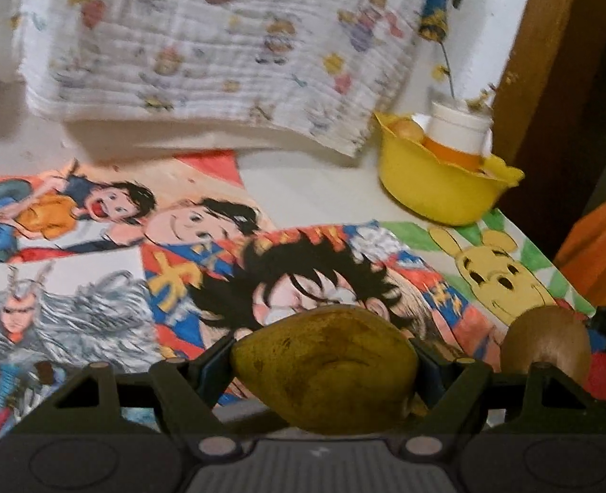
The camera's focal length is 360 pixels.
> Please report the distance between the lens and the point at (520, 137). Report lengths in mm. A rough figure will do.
About 456 millimeters.
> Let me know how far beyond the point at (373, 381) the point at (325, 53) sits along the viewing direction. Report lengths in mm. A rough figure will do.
About 264 millimeters.
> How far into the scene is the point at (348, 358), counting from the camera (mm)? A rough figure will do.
About 111 millimeters.
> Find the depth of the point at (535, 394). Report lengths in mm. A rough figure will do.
About 68 millimeters.
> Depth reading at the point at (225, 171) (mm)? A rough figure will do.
About 427 millimeters.
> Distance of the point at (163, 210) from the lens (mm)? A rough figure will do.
About 345 millimeters.
